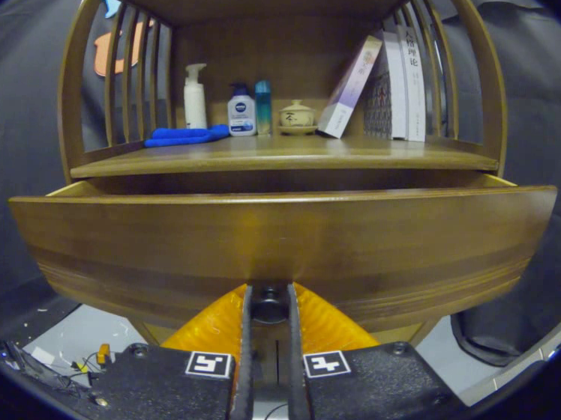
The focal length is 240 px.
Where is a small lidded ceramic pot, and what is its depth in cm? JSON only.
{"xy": [296, 117], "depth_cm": 46.2}
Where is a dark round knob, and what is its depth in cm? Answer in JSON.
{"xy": [270, 306], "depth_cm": 11.5}
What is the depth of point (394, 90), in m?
0.34
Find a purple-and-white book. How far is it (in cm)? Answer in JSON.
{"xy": [351, 87], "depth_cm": 35.8}
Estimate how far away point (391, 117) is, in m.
0.37
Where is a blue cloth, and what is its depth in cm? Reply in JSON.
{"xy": [186, 136], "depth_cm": 42.2}
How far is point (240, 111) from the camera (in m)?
0.51
